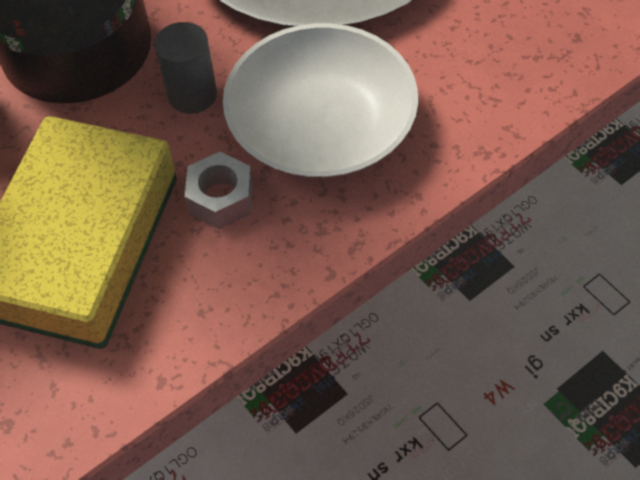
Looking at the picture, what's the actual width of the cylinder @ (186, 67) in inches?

Roughly 1.1 inches.

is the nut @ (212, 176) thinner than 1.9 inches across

yes

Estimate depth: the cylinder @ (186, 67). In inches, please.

20.2 inches, roughly.

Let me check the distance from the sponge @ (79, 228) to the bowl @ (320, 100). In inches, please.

The distance is about 6.0 inches.

